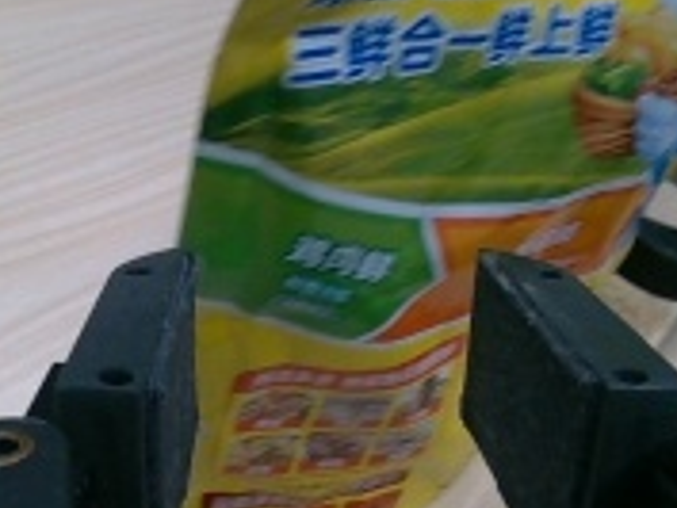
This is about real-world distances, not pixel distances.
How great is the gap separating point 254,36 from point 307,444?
0.304 feet

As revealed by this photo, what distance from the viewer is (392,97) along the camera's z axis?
0.120 metres

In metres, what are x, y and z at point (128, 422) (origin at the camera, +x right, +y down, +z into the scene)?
(-0.020, 0.016, 0.076)

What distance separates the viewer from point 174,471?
0.087 m

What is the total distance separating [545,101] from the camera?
0.137 metres

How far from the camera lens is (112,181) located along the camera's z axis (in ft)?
1.081

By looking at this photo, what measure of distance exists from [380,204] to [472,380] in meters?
0.031

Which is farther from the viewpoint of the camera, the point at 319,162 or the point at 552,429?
the point at 319,162

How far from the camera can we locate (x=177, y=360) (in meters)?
0.092

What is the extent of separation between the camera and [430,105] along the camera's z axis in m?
0.125

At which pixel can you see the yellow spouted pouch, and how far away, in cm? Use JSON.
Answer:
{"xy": [464, 166], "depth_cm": 13.5}

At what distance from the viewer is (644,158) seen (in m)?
0.158

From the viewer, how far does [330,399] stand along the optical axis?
0.522 ft

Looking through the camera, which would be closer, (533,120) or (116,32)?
(533,120)

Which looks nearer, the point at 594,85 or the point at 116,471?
the point at 116,471

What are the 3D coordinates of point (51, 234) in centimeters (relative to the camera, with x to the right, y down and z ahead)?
(-10.5, -0.7, 29.7)

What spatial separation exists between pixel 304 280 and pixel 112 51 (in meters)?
0.306

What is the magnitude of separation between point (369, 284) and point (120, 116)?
0.837 feet
